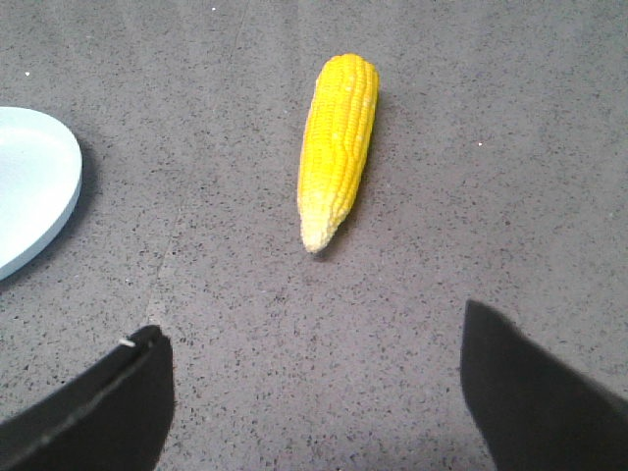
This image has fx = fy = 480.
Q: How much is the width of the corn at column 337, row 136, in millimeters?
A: That'd be about 46 mm.
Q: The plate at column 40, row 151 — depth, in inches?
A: About 15.6 in.
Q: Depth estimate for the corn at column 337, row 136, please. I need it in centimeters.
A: Maybe 34.0 cm.
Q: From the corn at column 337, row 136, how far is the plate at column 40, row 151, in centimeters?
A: ~24.5 cm
